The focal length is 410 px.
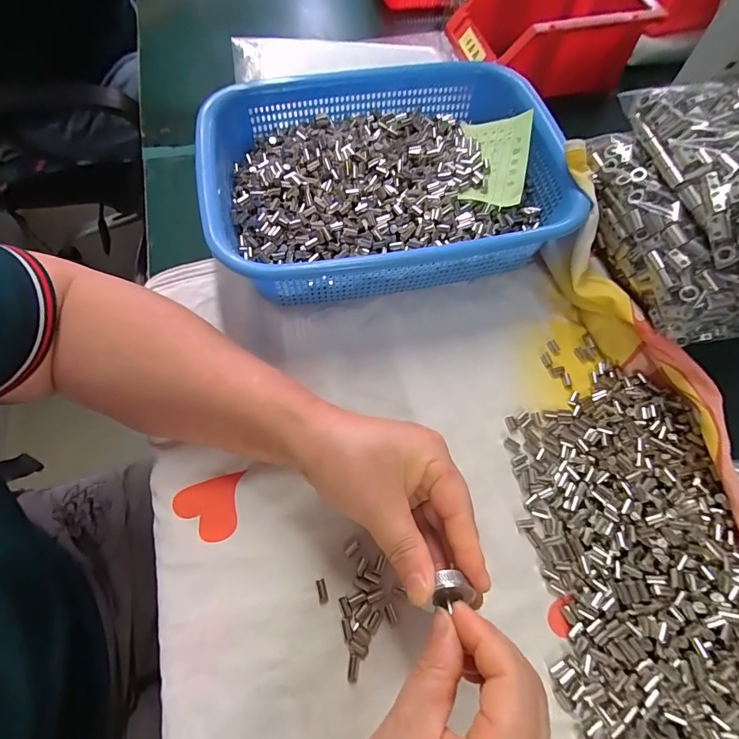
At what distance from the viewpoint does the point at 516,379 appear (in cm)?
31.8

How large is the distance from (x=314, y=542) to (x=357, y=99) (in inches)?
14.74

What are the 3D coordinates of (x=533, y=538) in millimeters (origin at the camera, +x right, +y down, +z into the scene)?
(109, 112, 270)

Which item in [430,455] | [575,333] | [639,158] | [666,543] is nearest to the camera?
[430,455]

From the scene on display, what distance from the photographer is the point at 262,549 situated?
0.862 feet

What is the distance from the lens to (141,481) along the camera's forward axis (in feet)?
1.40

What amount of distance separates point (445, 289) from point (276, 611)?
0.878ft

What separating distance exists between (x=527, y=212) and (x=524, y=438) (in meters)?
0.19

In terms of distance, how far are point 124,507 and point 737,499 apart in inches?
19.70

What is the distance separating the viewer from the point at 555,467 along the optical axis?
28.8 cm

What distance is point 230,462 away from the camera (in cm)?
28.4

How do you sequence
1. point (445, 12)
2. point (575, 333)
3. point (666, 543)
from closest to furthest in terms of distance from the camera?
point (666, 543), point (575, 333), point (445, 12)

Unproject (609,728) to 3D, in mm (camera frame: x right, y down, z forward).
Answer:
(133, 199, 226)

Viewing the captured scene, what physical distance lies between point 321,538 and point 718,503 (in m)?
0.26

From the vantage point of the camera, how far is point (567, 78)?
1.403 ft

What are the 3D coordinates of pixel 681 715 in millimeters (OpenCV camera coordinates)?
(170, 189, 223)

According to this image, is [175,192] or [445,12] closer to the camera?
[175,192]

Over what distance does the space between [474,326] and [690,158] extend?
0.17 metres

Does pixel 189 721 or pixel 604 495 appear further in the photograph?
pixel 604 495

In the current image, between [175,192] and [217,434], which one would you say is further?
[175,192]

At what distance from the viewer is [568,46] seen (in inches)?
15.43

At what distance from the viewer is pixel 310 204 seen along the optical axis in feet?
1.07

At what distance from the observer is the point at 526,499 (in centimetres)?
28.1
